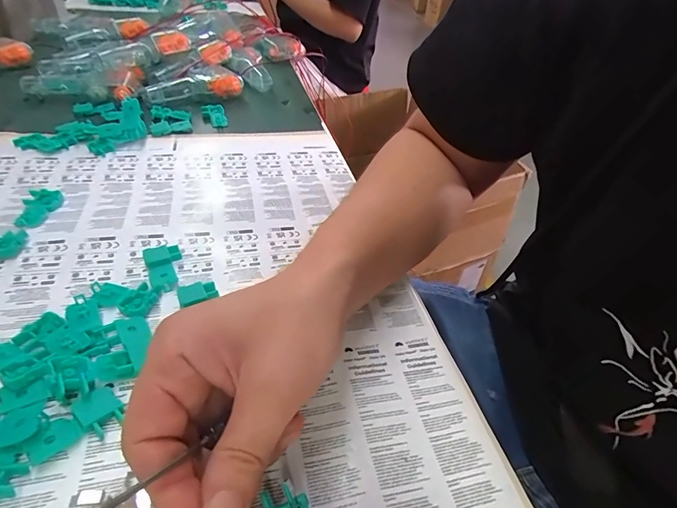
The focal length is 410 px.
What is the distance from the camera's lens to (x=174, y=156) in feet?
1.374

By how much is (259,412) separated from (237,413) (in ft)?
0.034

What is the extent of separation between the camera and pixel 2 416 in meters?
0.207

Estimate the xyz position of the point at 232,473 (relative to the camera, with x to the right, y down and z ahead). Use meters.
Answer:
(-0.041, 0.084, 0.157)

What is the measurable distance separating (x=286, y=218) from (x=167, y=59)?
0.327 meters

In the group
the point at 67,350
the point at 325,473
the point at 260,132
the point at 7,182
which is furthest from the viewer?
the point at 260,132

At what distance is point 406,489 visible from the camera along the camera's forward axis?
20.5 cm

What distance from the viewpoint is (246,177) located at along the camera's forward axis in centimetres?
40.5

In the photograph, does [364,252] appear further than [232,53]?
No

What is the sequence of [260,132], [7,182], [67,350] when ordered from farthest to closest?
[260,132] > [7,182] > [67,350]

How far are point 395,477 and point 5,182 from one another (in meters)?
0.400

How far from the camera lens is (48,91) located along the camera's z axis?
0.477 m

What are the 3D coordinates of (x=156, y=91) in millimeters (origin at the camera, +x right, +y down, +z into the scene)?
(-222, -198, 498)

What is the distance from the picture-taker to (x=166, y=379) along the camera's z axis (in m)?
0.164

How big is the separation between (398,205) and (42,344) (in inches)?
9.38

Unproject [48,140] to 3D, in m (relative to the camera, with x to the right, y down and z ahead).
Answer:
(-0.286, -0.112, 0.403)

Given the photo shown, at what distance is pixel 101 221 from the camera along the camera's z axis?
1.093ft

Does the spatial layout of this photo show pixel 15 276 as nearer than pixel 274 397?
No

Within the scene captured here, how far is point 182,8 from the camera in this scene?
2.848ft

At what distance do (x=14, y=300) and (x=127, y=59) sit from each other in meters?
0.370

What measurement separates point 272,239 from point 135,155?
188 millimetres

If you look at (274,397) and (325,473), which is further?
(325,473)

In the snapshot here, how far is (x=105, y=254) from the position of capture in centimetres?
30.6
